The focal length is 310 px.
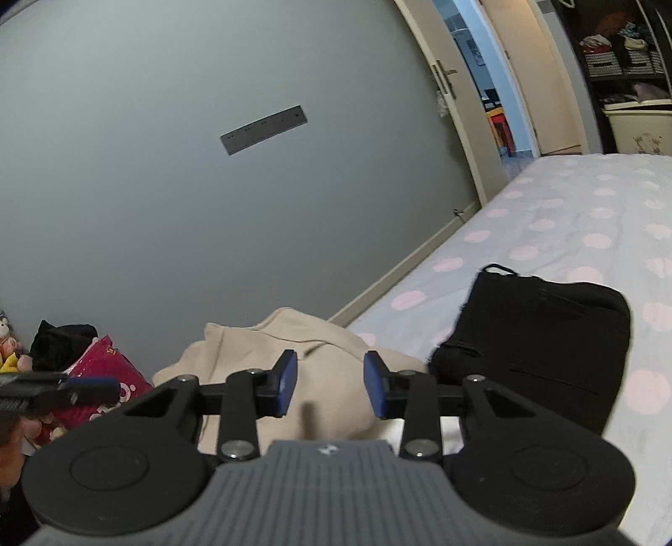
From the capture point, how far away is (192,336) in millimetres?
1245

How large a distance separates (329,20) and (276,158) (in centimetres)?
92.2

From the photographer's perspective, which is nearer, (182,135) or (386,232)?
(182,135)

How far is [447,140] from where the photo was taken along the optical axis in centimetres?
184.3

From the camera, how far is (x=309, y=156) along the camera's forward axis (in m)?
1.397

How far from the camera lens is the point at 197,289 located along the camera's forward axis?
1234 mm

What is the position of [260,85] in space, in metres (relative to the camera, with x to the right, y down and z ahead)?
(-0.317, -0.909, 1.217)

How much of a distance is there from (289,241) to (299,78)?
2.676 ft

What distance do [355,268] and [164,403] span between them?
153.4 cm

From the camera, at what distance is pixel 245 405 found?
75mm

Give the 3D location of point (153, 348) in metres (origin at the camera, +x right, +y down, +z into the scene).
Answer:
(-0.740, 0.270, 1.168)

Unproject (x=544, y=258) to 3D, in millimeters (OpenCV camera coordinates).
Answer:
(452, -55, 553)

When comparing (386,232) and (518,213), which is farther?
(386,232)

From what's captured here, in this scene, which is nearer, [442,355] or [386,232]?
[442,355]

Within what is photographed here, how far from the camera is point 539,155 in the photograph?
2.736m

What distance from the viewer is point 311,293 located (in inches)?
58.68

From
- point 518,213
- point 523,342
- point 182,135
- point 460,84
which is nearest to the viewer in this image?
point 523,342

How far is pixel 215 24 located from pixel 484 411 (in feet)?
5.536

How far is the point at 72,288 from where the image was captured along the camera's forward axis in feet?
3.160

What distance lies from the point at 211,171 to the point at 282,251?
47.2 cm

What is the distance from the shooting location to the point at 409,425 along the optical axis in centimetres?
6.6

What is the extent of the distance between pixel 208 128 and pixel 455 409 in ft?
4.562

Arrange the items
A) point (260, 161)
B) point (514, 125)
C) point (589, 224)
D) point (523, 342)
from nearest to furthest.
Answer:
point (523, 342)
point (589, 224)
point (260, 161)
point (514, 125)
